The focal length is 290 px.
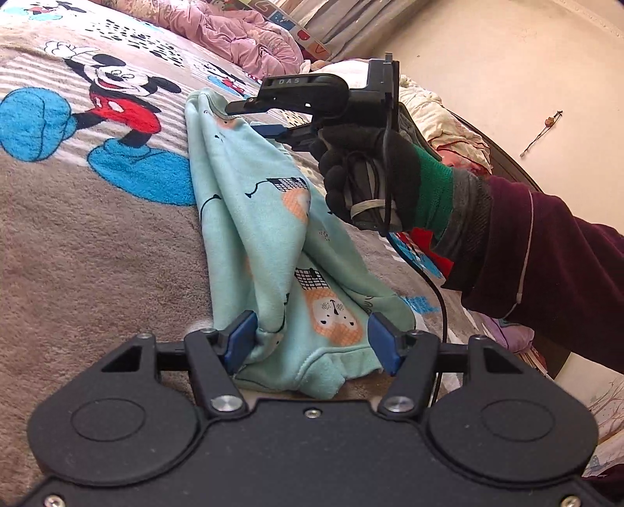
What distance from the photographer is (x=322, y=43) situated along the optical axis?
5.039 feet

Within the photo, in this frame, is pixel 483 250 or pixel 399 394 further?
pixel 483 250

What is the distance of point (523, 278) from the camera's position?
218 millimetres

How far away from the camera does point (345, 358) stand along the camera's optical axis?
18.7 centimetres

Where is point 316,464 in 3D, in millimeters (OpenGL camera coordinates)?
(0, -39, -42)

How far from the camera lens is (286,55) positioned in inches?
48.83

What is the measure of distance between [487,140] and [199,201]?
1480 mm

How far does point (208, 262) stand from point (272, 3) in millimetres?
1758

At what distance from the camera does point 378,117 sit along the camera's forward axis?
23.4 cm

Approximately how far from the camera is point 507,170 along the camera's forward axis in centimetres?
112.5

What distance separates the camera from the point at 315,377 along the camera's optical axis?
0.15 metres

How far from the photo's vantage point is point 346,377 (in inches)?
7.01

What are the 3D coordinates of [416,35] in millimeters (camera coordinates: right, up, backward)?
(730, 1526, -1546)

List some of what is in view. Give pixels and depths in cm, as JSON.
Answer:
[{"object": "mint lion-print garment", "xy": [265, 234], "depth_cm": 18.9}]

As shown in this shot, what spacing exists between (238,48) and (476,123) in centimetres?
128.0

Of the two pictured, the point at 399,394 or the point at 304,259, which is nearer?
the point at 399,394

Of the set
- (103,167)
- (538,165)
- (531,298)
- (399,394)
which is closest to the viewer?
(399,394)

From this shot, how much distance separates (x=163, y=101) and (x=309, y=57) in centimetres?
168.2
